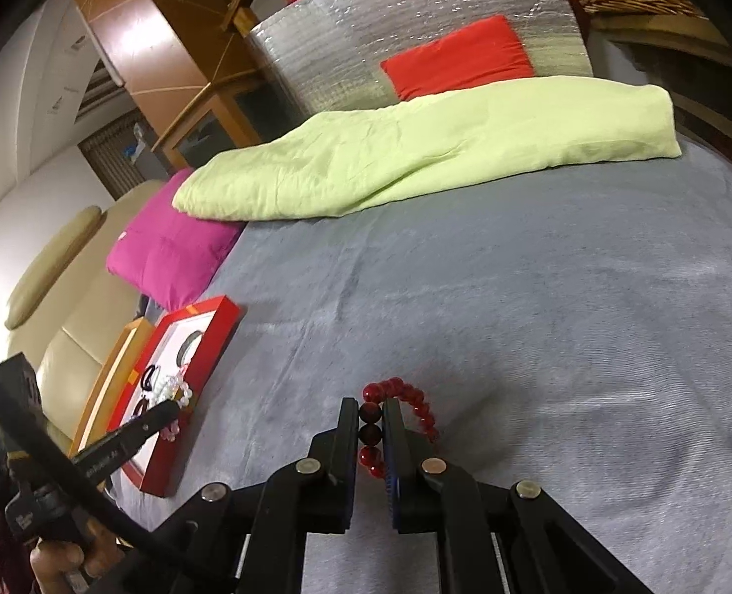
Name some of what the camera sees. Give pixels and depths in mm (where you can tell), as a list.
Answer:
- red beaded bracelet [372, 393]
- grey bed [536, 325]: 185 mm

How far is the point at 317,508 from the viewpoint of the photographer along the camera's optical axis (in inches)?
2.33

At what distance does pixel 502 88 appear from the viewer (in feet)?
1.18

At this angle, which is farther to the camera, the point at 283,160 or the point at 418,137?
the point at 283,160

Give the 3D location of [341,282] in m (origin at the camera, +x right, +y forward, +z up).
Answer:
(-0.026, 0.329, 0.015)

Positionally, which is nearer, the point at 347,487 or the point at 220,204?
the point at 347,487

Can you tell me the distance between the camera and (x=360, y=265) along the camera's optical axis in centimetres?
33.7

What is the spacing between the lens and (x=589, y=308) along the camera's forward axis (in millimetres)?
171

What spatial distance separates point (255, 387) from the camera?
276mm

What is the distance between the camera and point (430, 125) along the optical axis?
0.39 metres

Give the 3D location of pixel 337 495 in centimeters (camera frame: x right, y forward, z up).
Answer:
(-0.7, 6.4, -4.9)

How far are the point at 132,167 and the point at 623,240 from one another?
5.14 meters

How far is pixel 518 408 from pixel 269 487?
0.477 feet

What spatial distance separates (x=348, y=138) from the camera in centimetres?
47.8

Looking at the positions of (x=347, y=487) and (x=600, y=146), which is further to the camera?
(x=600, y=146)

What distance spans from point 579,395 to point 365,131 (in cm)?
49.6

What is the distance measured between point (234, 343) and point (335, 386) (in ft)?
0.61

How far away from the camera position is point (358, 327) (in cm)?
26.7
